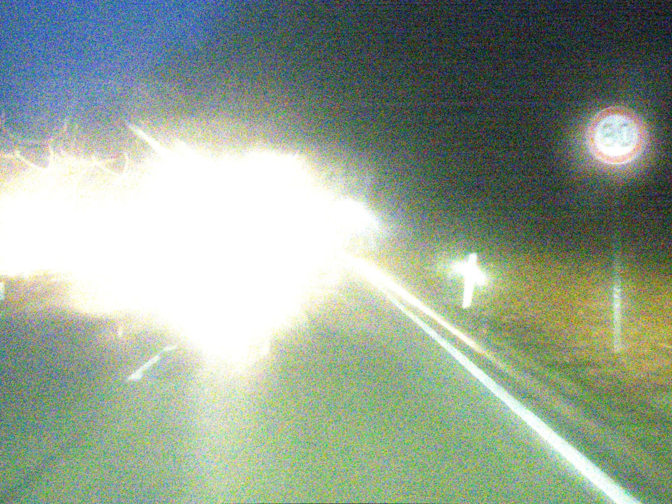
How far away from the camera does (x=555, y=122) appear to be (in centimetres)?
1487

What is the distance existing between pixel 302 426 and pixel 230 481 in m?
2.49

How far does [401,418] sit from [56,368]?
5.07 metres

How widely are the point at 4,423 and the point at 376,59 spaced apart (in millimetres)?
35978

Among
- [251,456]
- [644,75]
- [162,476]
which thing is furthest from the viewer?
[644,75]

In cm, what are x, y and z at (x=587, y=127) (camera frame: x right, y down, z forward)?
(259, -127, 1480)

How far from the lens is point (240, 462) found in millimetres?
9167

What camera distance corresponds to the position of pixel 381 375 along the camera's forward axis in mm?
14755

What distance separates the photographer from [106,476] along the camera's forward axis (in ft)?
28.3

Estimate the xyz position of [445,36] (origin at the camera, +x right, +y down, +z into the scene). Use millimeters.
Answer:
(1134, -2211, 14851)

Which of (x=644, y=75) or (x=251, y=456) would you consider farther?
(x=644, y=75)

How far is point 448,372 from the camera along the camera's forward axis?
49.7ft

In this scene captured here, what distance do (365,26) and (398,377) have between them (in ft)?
107

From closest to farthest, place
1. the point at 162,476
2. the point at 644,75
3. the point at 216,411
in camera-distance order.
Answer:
the point at 162,476 → the point at 216,411 → the point at 644,75

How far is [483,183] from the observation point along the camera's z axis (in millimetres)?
14964

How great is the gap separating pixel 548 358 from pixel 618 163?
2.17m

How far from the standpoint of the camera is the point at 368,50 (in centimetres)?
4520

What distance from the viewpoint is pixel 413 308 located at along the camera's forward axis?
2680 cm

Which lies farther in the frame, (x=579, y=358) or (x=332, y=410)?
(x=579, y=358)

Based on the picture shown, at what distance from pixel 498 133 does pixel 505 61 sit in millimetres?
745

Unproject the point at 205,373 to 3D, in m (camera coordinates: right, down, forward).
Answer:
(-1.35, 1.24, 14.85)

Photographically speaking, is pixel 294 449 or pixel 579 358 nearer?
pixel 294 449

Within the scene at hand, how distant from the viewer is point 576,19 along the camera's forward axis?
1471 cm
